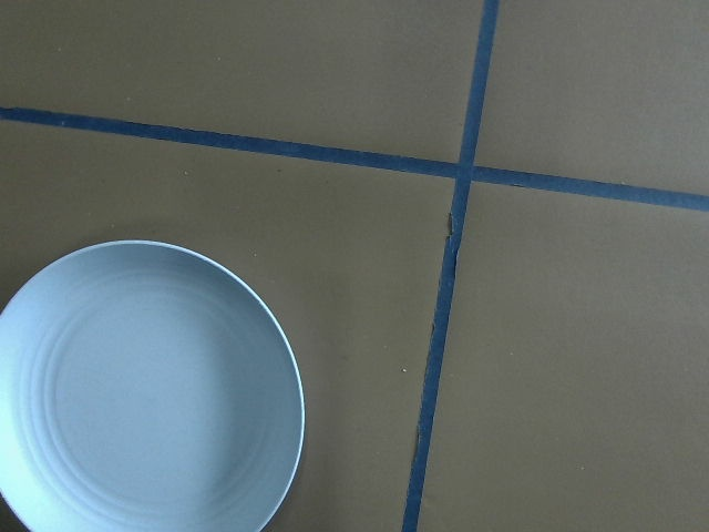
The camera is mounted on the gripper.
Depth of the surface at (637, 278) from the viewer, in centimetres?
Maybe 35.1 centimetres.

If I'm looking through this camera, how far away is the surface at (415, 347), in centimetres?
Depth: 36.2 centimetres.

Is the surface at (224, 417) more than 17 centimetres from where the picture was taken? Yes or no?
Yes

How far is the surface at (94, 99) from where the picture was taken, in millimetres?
Close to 371 millimetres.

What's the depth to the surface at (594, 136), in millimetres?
Maybe 349 millimetres.

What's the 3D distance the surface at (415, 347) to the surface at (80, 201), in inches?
Around 10.5 inches.

